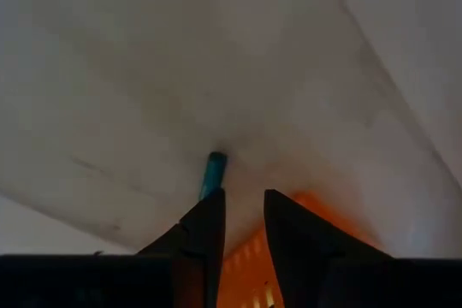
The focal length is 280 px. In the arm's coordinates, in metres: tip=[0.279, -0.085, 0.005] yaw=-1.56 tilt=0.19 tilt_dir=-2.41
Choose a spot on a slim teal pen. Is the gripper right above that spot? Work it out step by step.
Slim teal pen: at (212, 171)
Going straight down, the gripper lands at: (241, 177)
Offset right in the image: about -0.014 m
Offset up in the image: about 0.006 m
Image right, in the arm's axes = (cos(yaw), sin(yaw)) = (cos(-1.56), sin(-1.56)) = (0.011, -1.000)
Image up, in the arm's axes = (-sin(yaw), cos(yaw)) = (1.000, 0.011)
Move = offset right * image right + offset up * image up = -0.014 * (0.011, -1.000) + 0.006 * (1.000, 0.011) = (0.006, 0.014) m
Goal = tip + move = (0.279, -0.085) + (0.006, 0.014) = (0.285, -0.071) m
Length of the move = sqrt(0.006^2 + 0.014^2) = 0.015 m
Lined up (within 0.02 m)? 0.015 < 0.02, so yes
